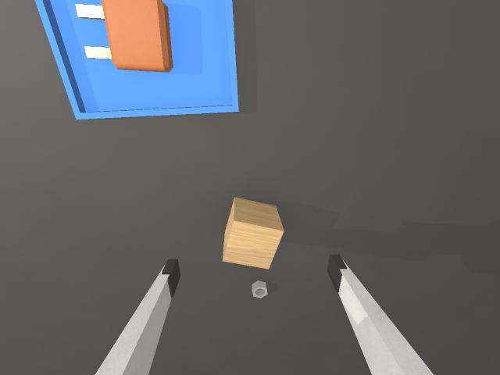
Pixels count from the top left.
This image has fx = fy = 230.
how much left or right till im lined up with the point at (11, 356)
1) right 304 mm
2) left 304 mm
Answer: 2
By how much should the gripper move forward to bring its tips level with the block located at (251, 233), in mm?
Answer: 19 mm
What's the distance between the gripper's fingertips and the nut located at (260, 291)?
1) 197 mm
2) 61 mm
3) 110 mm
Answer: 3
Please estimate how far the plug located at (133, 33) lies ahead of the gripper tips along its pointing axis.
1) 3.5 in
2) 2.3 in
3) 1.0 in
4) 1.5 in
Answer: 4
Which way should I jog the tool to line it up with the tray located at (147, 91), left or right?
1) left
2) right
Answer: 1
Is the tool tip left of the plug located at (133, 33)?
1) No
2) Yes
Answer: 1
